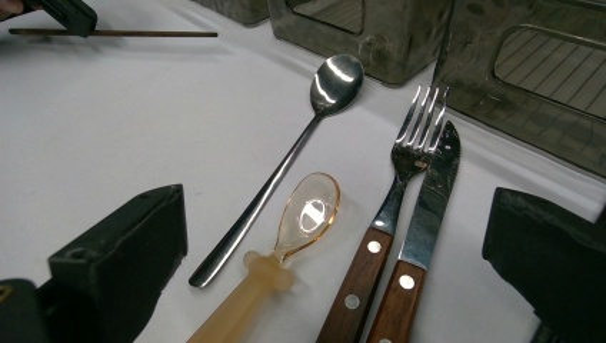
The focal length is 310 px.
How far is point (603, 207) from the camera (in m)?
0.150
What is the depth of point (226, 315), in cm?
12.5
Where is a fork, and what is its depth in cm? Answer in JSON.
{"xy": [410, 152], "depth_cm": 18.1}
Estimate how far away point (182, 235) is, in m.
0.083
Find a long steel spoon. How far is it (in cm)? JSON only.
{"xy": [339, 75], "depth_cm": 21.5}
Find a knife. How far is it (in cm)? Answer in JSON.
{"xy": [392, 325], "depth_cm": 11.8}
